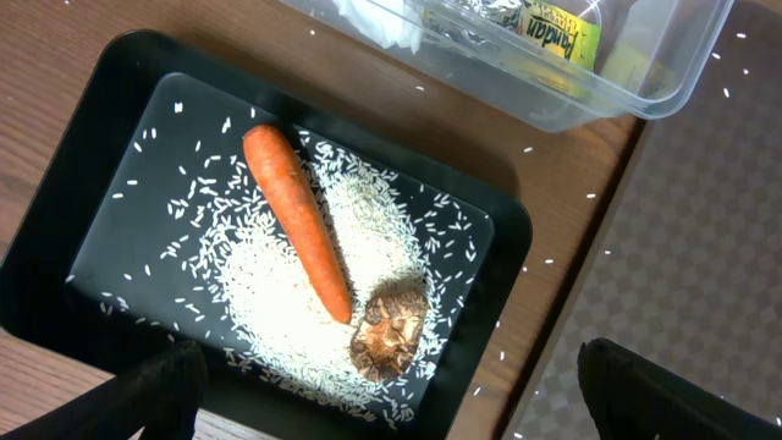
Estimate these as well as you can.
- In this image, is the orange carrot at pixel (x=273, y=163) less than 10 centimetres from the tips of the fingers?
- no
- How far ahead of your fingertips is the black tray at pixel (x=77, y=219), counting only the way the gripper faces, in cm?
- The black tray at pixel (x=77, y=219): 15.0 centimetres.
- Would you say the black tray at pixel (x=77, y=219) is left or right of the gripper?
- Looks like left.
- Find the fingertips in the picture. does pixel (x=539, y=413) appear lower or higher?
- Pixel (x=539, y=413) is lower in the picture.
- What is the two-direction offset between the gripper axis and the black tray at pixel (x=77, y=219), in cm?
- It's 19.7 centimetres left and 3.5 centimetres down in the gripper's frame.
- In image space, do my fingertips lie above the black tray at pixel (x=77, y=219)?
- No.
